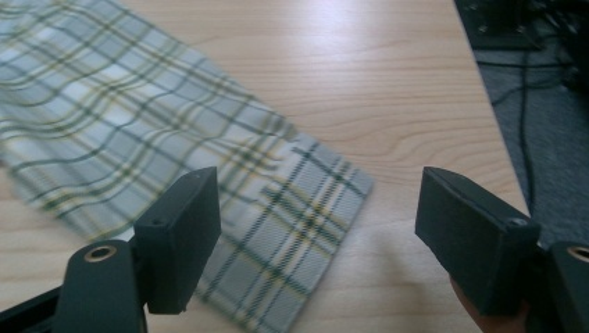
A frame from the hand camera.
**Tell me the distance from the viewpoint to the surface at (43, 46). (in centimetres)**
18.0

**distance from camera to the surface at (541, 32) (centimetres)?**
117.6

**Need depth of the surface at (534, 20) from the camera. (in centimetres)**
121.3

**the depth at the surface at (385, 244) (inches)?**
4.7

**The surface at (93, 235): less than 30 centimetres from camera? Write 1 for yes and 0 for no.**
1

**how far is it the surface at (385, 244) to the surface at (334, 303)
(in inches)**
1.2

